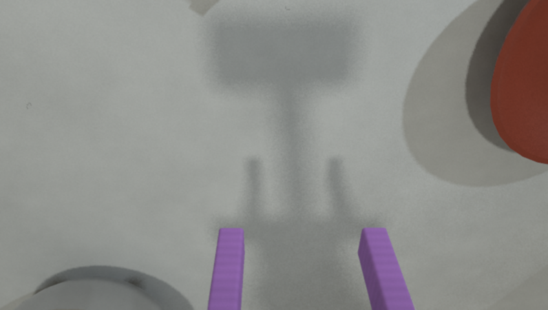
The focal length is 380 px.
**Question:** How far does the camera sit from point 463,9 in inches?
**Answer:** about 6.4 inches

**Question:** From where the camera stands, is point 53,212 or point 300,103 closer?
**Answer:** point 300,103

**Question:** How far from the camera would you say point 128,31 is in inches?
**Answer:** about 6.3 inches

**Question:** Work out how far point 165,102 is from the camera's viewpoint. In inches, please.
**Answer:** about 7.1 inches

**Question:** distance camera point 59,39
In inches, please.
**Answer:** about 6.3 inches

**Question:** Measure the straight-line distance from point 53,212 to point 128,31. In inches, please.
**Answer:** about 4.8 inches

